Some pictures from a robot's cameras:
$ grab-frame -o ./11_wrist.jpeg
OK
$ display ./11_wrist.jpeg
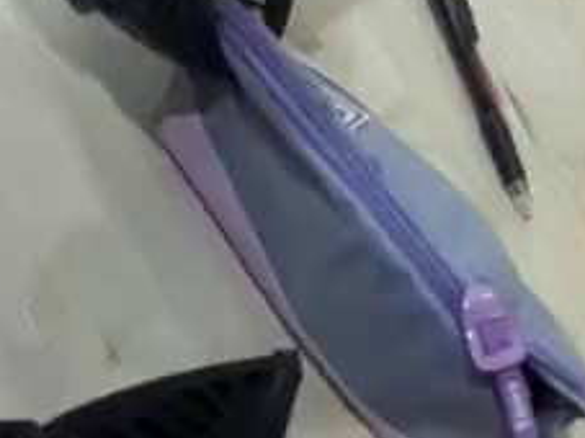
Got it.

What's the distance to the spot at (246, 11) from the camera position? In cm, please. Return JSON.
{"estimate_cm": 36.1}
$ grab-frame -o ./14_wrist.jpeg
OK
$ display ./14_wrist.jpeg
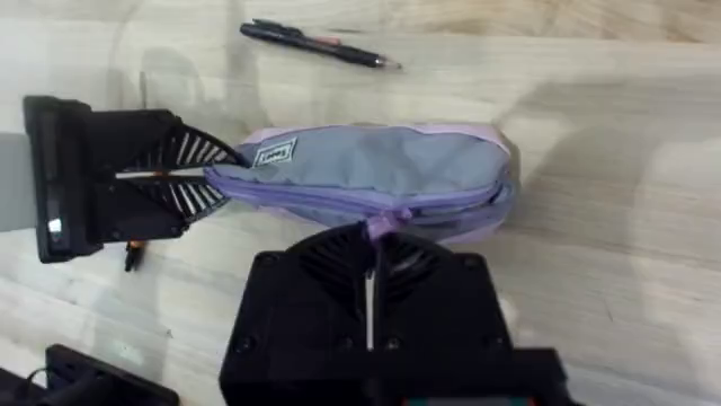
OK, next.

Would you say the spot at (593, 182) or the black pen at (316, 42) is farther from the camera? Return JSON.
{"estimate": "black pen at (316, 42)"}
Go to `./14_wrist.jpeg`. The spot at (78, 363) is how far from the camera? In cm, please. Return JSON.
{"estimate_cm": 48.6}
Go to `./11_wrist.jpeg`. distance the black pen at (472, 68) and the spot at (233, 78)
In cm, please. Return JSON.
{"estimate_cm": 13.1}
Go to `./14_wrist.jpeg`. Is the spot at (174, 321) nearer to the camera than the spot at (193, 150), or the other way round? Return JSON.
{"estimate": "spot at (193, 150)"}
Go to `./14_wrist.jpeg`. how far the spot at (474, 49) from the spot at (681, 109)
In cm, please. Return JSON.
{"estimate_cm": 13.6}
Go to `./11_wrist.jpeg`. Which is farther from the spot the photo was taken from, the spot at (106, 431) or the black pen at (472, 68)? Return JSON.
{"estimate": "black pen at (472, 68)"}
